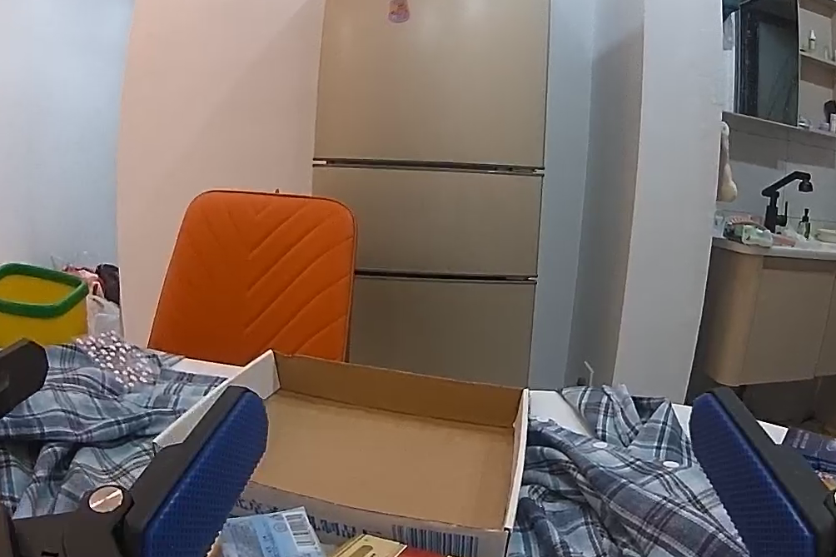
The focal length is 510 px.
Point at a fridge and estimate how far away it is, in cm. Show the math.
Location: (435, 24)
Endpoints: (317, 110), (545, 121)
Size in the image = √((545 − 317)² + (121 − 110)²) = 228 px
Actual size ≈ 51.2 cm
Distance = focal length × actual size / size in the image = 510 × 51.2 / 228 = 114.5 cm
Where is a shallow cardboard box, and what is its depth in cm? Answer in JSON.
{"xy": [417, 460], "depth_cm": 36.9}
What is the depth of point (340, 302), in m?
0.67
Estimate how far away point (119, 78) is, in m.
2.70
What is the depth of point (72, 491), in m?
0.22
